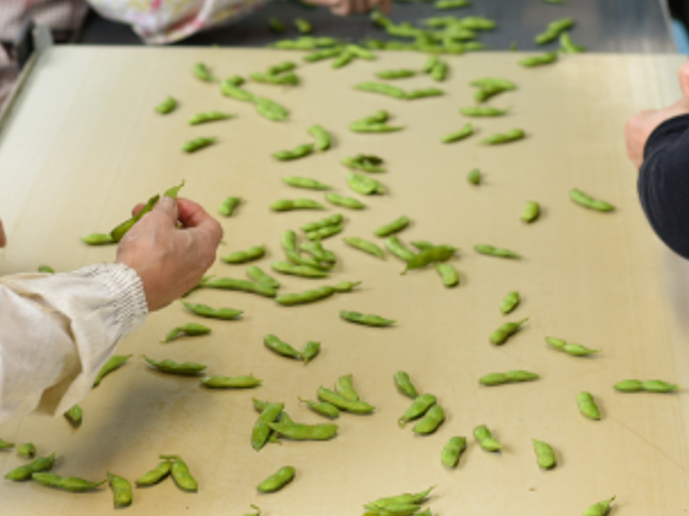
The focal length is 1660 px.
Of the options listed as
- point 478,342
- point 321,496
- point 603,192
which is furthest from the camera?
point 603,192

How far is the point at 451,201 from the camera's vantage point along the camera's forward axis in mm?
2154

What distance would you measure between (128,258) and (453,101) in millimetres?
962

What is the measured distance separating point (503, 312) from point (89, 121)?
30.2 inches

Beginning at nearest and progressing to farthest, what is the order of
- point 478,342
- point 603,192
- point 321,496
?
point 321,496 → point 478,342 → point 603,192

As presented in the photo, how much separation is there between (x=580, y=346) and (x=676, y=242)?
151 millimetres

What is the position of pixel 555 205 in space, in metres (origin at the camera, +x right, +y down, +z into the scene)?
(0.27, -0.07, 2.15)

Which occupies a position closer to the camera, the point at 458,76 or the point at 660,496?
the point at 660,496

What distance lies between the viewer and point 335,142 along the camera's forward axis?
7.65 feet

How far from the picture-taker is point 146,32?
9.07 ft

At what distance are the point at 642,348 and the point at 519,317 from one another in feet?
0.47

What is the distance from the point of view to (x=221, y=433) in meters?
1.65

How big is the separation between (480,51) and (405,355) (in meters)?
1.00

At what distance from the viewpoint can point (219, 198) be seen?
7.06 feet

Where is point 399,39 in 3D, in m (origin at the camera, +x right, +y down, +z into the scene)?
(0.09, -0.37, 2.78)

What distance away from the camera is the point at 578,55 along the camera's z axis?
263 centimetres

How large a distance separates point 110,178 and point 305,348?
1.69 feet

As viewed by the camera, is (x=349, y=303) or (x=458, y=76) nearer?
(x=349, y=303)

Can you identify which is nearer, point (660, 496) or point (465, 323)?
point (660, 496)

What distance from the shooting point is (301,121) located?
7.86ft

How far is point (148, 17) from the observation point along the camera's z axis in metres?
2.74

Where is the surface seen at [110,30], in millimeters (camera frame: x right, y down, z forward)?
(-408, -396, 2867)

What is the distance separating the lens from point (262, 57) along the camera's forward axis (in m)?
2.63
